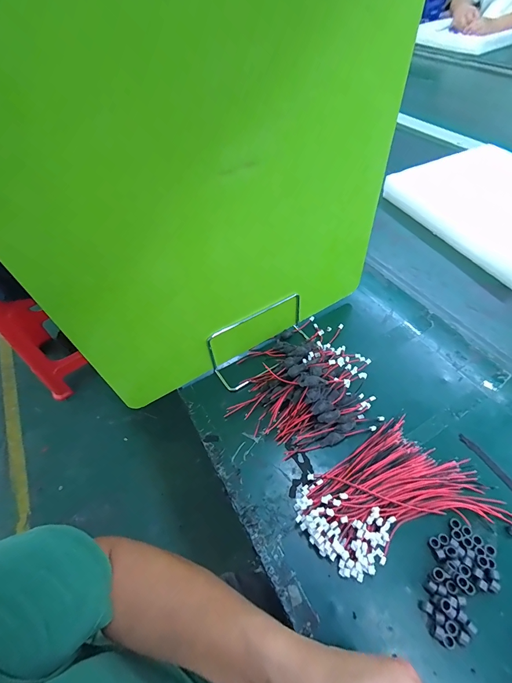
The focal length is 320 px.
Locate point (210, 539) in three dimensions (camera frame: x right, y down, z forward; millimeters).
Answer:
(-135, 586, 956)

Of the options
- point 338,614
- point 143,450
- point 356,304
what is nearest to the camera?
point 338,614

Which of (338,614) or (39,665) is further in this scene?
(338,614)

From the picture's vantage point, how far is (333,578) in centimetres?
31.4

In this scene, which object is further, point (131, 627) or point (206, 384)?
point (206, 384)

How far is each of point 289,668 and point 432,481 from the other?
23.5 cm

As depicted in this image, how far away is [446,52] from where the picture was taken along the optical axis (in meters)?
1.125

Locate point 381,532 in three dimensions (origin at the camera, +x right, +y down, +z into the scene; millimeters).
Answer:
(128, 194, 328)

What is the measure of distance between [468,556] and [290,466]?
7.49 inches

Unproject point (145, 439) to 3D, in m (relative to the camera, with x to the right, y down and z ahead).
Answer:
(-0.399, 0.355, 1.167)

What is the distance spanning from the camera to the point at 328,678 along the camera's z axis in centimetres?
20.3

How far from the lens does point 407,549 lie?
0.326 metres

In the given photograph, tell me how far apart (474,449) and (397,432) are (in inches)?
3.41

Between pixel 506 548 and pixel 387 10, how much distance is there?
0.507 metres

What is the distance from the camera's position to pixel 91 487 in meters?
1.060

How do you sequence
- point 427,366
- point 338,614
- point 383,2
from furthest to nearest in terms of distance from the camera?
point 427,366
point 338,614
point 383,2

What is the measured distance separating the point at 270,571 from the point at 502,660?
20.6 cm

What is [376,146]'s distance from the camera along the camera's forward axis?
344mm

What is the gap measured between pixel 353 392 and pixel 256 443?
0.141m

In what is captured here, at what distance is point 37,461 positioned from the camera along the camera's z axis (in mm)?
1117

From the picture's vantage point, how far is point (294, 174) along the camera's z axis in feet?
1.079

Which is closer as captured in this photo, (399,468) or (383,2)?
(383,2)

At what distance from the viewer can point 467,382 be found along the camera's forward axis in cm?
43.7
